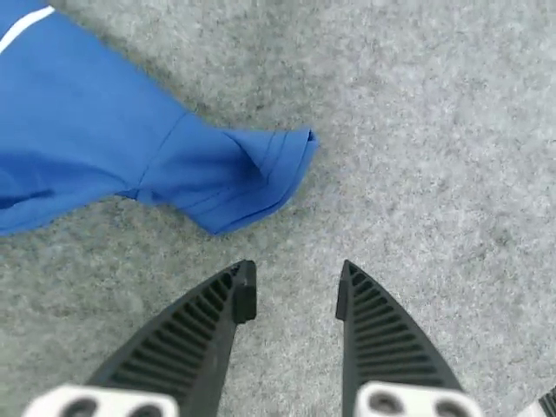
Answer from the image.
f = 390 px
How far is it from the spot at (x=106, y=95) over to the narrow sleeve at (x=261, y=169) (mm)? It's about 70 millimetres.
Please report the distance between the lens and the narrow sleeve at (x=261, y=169). Answer in mm. 181 millimetres, roughly.
For this image, determine the depth of the spot at (x=516, y=188). Answer in mm. About 257 millimetres.
What distance separates the spot at (x=492, y=82) from the spot at (x=122, y=223) (mm)? approx 243 millimetres
